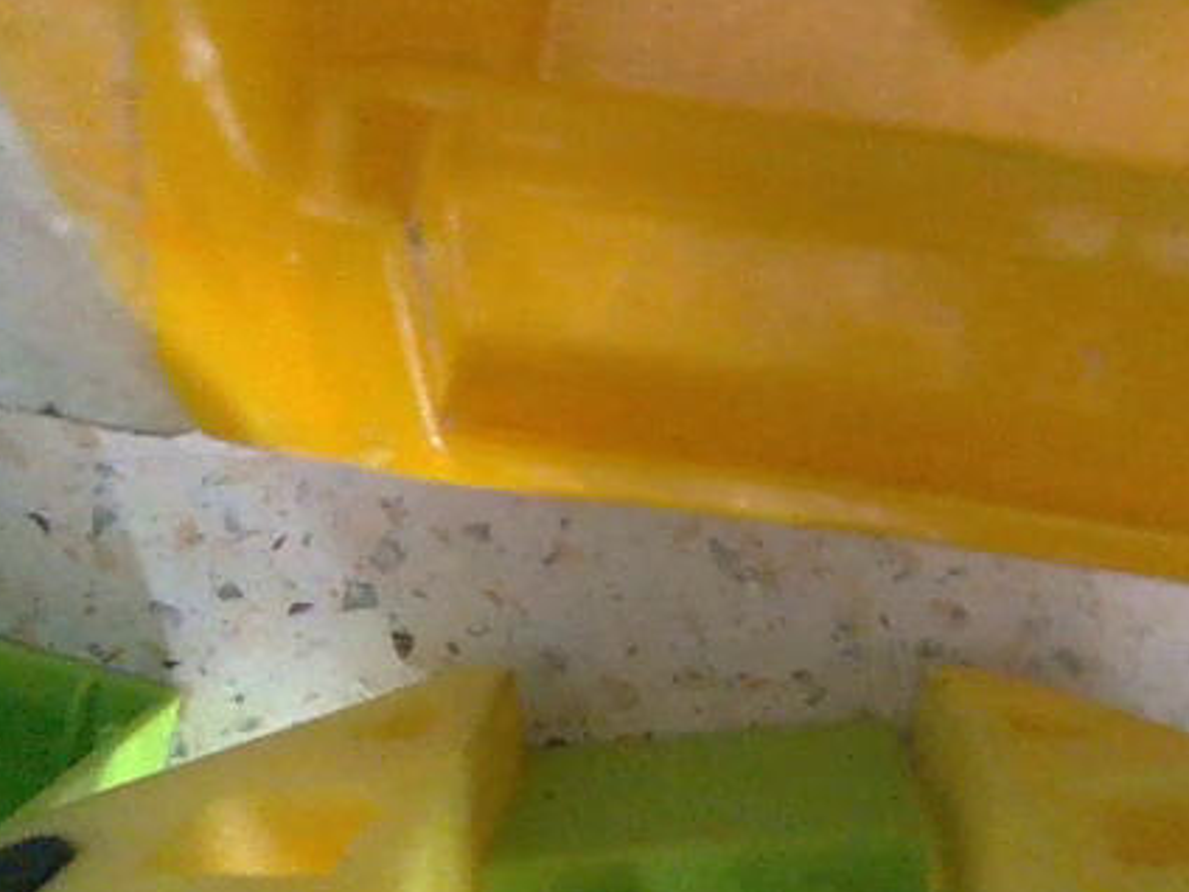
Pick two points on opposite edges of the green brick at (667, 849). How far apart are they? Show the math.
Physical size ≈ 3.1 cm
Edge pixels: (492, 849), (929, 849)
Apparent size = 929 − 492 = 437 px
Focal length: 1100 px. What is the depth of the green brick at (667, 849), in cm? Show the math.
Distance from the camera = focal length × physical size ÷ apparent size = 1100 × 3.1 ÷ 437 = 7.8 cm
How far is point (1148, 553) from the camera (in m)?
0.06
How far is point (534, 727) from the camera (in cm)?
9.6
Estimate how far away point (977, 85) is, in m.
0.09
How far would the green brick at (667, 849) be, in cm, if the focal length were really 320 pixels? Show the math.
Distance from the camera = focal length × physical size ÷ apparent size = 320 × 3.1 ÷ 437 = 2.3 cm
